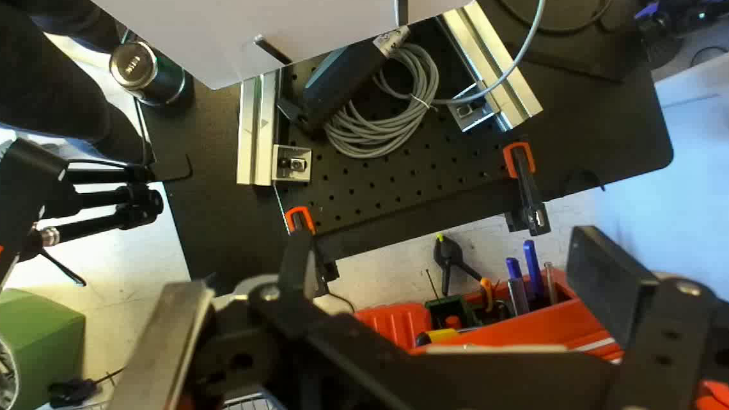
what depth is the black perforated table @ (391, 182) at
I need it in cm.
About 58.0 cm.
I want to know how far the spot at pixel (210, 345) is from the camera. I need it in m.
About 0.108 m.
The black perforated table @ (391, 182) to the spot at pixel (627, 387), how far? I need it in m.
About 0.508 m.
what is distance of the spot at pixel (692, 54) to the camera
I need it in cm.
About 84.0 cm.
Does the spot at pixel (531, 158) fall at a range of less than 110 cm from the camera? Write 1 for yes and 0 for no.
1
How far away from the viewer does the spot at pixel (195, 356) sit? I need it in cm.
About 9.5 cm.
